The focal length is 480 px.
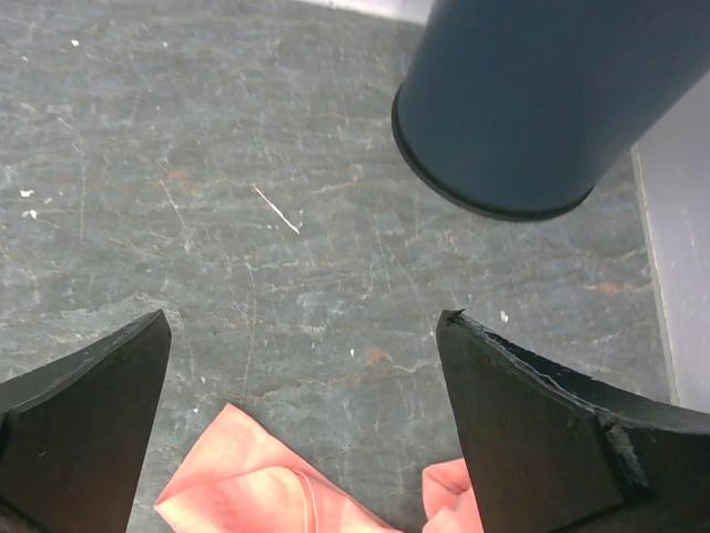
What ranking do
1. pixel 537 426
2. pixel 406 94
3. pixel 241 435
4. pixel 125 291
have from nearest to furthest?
pixel 537 426 < pixel 241 435 < pixel 125 291 < pixel 406 94

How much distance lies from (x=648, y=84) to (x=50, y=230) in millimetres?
485

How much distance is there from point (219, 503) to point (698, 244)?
1.611ft

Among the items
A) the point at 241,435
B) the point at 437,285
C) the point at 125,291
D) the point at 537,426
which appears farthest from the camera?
the point at 437,285

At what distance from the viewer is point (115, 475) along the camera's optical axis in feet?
0.34

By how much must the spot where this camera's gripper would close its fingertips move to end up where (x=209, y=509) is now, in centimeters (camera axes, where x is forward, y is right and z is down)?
(17.0, -8.3, 14.9)

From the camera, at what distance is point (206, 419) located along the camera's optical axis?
0.36 meters

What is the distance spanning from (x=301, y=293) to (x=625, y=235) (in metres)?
0.34

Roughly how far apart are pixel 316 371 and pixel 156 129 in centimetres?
29.1

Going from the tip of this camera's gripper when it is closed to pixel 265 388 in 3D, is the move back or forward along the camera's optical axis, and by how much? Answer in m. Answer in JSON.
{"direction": "forward", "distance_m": 0.227}

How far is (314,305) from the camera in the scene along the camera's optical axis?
0.41m

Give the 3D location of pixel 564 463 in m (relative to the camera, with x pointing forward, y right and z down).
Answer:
(0.081, 0.034, 0.032)

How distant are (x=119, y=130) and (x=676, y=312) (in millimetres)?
566

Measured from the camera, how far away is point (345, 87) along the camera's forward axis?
538 millimetres

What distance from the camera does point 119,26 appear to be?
1.715 ft

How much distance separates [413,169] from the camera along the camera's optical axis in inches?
19.62

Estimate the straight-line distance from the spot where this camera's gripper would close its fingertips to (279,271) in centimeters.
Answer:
27.9

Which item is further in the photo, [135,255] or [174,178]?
[174,178]

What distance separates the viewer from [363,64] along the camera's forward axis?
1.831 ft

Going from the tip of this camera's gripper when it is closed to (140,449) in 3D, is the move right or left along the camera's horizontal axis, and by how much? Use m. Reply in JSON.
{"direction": "left", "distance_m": 0.039}

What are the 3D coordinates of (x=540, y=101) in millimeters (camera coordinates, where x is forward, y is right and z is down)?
(374, 138, -124)

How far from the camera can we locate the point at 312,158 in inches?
19.09

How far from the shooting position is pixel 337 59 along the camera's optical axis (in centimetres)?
55.6

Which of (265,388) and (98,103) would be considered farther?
(98,103)

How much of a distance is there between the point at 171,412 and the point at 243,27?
17.44 inches

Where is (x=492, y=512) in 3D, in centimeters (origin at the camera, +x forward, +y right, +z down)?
(11.1, 3.1, 5.6)
